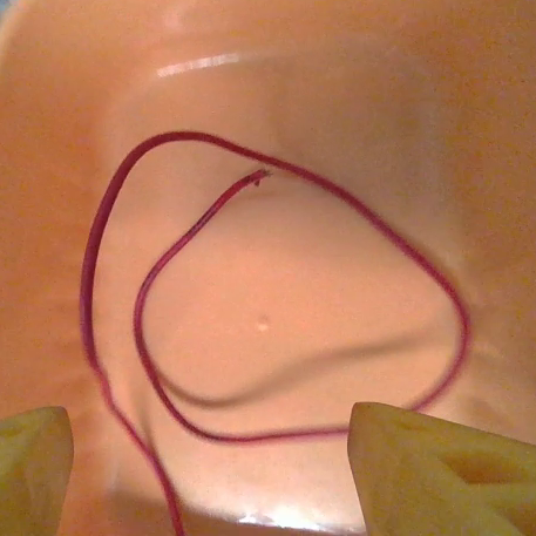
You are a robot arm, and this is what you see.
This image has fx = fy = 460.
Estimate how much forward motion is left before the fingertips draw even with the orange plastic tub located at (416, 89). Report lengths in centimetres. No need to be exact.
10

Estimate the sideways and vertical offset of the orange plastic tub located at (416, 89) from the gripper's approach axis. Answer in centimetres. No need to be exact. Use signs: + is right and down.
(8, -6)

